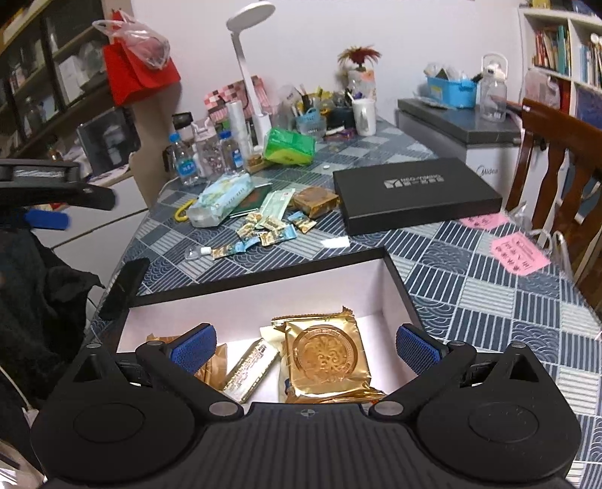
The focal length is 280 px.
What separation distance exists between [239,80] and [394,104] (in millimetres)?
692

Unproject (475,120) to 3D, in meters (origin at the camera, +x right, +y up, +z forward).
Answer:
(0.579, 0.478, 0.758)

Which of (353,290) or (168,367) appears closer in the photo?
(168,367)

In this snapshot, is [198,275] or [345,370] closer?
[345,370]

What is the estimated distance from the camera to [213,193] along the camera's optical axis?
0.578m

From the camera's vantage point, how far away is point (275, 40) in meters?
0.891

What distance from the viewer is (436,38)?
2.922 ft

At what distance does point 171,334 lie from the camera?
0.319m

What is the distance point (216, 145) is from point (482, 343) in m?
0.789

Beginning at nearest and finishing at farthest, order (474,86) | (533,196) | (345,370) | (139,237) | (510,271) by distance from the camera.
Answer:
(345,370) < (510,271) < (139,237) < (533,196) < (474,86)

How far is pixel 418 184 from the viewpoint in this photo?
1.706 feet

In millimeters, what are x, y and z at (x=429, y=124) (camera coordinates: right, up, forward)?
(449, 497, 887)

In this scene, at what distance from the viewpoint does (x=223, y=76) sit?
0.964 metres

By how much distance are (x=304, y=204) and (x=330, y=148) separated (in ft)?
1.306

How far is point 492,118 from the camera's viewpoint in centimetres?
73.3

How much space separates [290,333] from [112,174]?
98.5 centimetres

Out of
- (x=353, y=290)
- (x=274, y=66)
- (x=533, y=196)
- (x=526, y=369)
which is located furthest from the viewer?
(x=274, y=66)

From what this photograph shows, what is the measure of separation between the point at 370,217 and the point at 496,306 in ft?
0.828

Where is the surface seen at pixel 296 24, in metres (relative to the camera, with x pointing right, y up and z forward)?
(-0.045, 0.954, 0.853)

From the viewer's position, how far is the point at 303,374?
0.732 feet

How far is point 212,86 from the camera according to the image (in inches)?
38.70

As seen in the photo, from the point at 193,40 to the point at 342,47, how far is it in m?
0.626

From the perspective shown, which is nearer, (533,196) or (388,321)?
(388,321)
